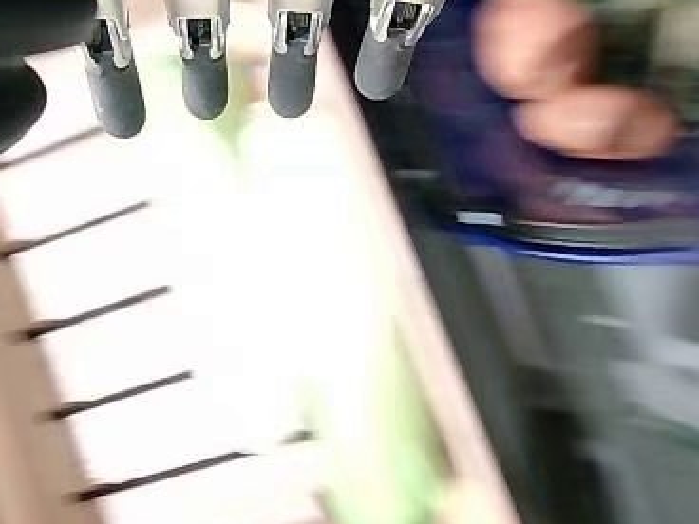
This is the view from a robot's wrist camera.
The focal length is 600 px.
Question: Where along the depth axis is the spot at pixel 451,374, counting from the camera? Roughly is fine.
Answer: 39 cm

Question: Tell me how far it is between the spot at pixel 48,213 and the spot at pixel 44,397. Roughly is fine.
Answer: 17 cm

Question: distance from camera to the spot at pixel 297,492? Roughly is fine.
Answer: 52 cm

